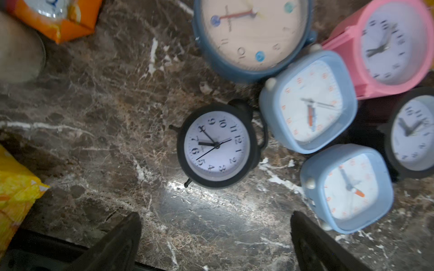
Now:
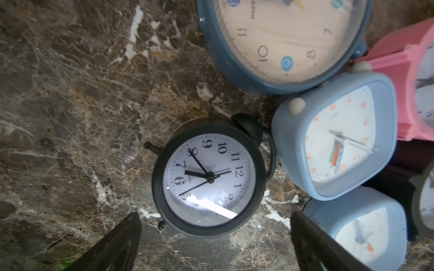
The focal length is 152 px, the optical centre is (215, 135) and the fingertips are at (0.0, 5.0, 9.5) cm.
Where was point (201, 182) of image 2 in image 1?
[211, 148]
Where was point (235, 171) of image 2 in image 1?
[234, 140]
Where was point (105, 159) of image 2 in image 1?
[141, 146]
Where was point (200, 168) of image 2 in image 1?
[209, 139]
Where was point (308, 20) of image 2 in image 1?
[270, 24]
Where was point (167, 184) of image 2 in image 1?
[187, 154]
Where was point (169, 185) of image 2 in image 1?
[188, 154]
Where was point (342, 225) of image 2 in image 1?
[327, 173]
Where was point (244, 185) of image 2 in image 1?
[243, 150]
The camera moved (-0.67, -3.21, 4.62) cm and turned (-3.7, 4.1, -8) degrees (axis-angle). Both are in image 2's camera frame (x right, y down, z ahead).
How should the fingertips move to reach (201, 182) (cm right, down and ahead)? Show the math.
Match in image 1: (211, 148)
Lens distortion: small
Without the rotation = (211, 148) rotated by (3.7, -4.1, 8) degrees = (199, 137)
Shift in y = 137 - 182 = -45 px
Pixels from centre = 137 - 135 = 2 px
Depth = (focal length × move down - pixels from centre × move ahead) / shift = (152 × (-3.21) - 2 × 4.62) / (-45) = (-487.92 - 9.24) / (-45) = -497.16 / (-45) = 11.0 cm
Right of the camera ≈ -1.0 cm
Down from the camera ≈ 3.2 cm
Offset = (right, down, depth) - fingertips = (-1.0, 3.2, 11.0) - (0.0, 5.0, 9.5) = (-1.0, -1.8, 1.5) cm
Between the fingers? no
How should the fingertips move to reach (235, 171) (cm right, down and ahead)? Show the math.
Match in image 1: (234, 140)
Lens distortion: small
Without the rotation = (234, 140) rotated by (3.7, -4.1, 8) degrees = (223, 132)
Shift in y = 132 - 171 = -39 px
Pixels from centre = 132 - 135 = -3 px
Depth = (focal length × move down - pixels from centre × move ahead) / shift = (152 × (-3.21) - (-3) × 4.62) / (-39) = (-487.92 - (-13.86)) / (-39) = -474.06 / (-39) = 12.2 cm
Right of the camera = (x - centre x) × depth / focal length = (235 - 215) × 12.2 / 152 = 1.6 cm
Down from the camera = (y - centre y) × depth / focal length = (171 - 135) × 12.2 / 152 = 2.9 cm
Offset = (right, down, depth) - fingertips = (1.6, 2.9, 12.2) - (0.0, 5.0, 9.5) = (1.6, -2.1, 2.7) cm
Between the fingers? no
